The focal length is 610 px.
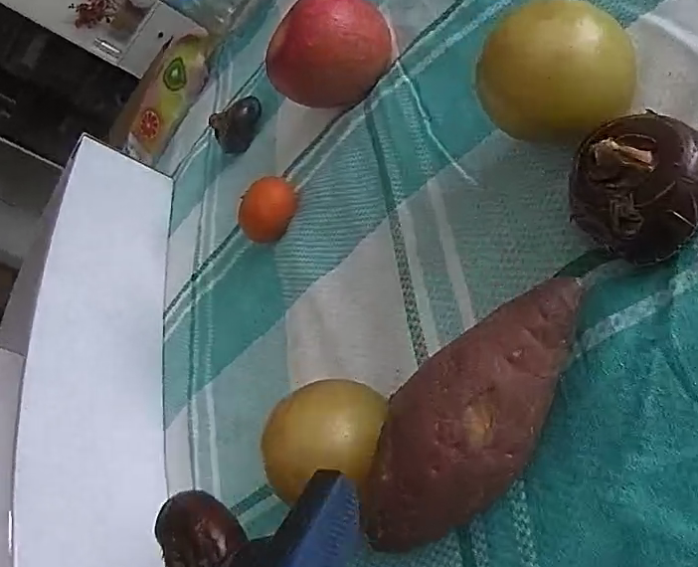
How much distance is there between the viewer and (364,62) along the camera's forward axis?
0.971 ft

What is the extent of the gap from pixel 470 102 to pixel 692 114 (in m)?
0.104

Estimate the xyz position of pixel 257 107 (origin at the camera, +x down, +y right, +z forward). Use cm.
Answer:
(-12.3, -7.0, 42.3)

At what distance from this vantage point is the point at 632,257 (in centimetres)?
14.9

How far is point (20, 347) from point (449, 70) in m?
0.601

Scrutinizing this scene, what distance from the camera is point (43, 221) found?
21.46 inches

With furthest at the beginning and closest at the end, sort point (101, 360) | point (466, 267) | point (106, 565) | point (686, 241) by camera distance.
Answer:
point (101, 360), point (106, 565), point (466, 267), point (686, 241)

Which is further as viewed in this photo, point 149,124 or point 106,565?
point 149,124

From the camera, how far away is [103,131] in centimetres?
334.2

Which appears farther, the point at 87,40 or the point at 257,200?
the point at 87,40

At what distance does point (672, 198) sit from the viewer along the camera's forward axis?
136mm

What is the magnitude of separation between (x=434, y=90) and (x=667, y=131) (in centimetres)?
14.3

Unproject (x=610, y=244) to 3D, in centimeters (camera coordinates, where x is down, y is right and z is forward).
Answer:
(-1.1, 7.0, 15.4)

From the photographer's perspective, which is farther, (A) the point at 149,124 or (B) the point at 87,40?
(B) the point at 87,40

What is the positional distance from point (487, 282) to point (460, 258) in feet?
0.058

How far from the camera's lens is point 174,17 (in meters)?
2.824

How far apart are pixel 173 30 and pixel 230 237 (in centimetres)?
291.5

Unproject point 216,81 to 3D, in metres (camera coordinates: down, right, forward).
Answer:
(-0.197, -0.141, 0.581)

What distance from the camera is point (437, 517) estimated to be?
0.499 feet

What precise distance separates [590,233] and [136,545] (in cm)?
29.3

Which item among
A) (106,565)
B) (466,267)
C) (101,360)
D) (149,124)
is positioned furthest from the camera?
(149,124)

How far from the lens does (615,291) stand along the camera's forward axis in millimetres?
159

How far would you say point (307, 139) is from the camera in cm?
35.2
